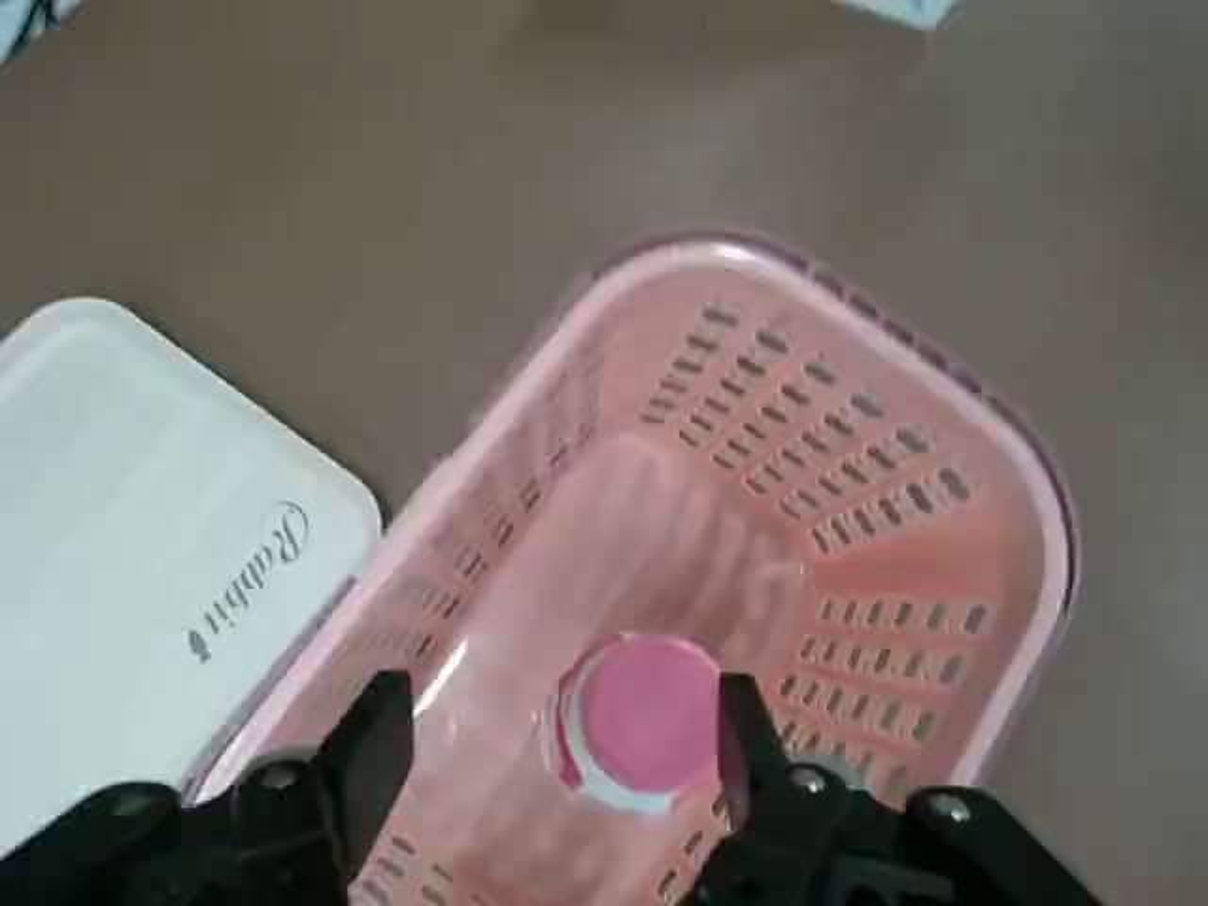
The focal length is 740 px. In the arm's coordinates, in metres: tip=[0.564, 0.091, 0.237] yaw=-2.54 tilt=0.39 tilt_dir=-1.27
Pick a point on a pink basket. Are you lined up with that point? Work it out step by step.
Pink basket: at (731, 461)
Going straight down, the gripper lands at: (544, 668)
Offset right in the picture ≈ 0.094 m
Offset up in the picture ≈ 0.104 m
Picture right, in the arm's axes = (cos(yaw), sin(yaw)) = (cos(-2.54), sin(-2.54)) = (-0.824, -0.566)
Picture up, in the arm's axes = (-sin(yaw), cos(yaw)) = (0.566, -0.824)
Move = offset right × picture right + offset up × picture up = 0.094 × (-0.824, -0.566) + 0.104 × (0.566, -0.824) = (-0.019, -0.139) m
Target = tip + move = (0.564, 0.091) + (-0.019, -0.139) = (0.545, -0.048) m
Length of the move = √((-0.019)² + (-0.139)²) = 0.140 m
Lined up (within 0.02 m)? 0.140 ≥ 0.02, so no
